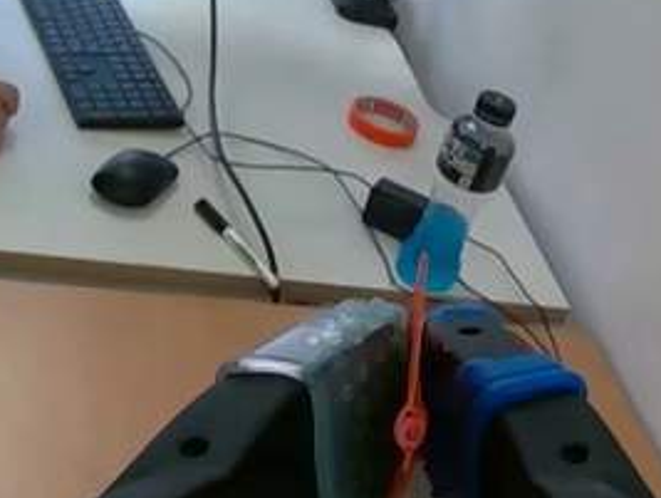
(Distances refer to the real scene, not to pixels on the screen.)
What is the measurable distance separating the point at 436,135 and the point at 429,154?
57mm

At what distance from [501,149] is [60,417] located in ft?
1.48

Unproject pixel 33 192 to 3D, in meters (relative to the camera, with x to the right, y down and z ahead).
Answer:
(-0.271, -0.051, 0.968)

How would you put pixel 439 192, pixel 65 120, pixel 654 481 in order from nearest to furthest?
pixel 654 481, pixel 439 192, pixel 65 120

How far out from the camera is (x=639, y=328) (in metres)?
0.99

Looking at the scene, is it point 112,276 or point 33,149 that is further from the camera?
point 33,149

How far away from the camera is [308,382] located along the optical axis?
10.3cm

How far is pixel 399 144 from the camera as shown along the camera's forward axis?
4.014 ft

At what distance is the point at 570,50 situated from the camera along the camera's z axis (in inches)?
45.64

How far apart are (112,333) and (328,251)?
249 millimetres

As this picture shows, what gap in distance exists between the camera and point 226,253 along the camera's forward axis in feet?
3.19

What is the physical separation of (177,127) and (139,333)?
319 millimetres

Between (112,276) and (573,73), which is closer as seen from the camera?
(112,276)

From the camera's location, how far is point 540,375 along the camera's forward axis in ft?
0.33

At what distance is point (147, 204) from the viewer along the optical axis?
997mm

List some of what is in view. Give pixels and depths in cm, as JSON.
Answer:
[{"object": "handle", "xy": [414, 375], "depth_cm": 12.3}, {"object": "keyboard", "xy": [95, 30], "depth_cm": 121.2}]

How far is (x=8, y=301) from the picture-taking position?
0.86 metres

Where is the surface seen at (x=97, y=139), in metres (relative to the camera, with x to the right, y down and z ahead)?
(-0.233, -0.110, 1.064)
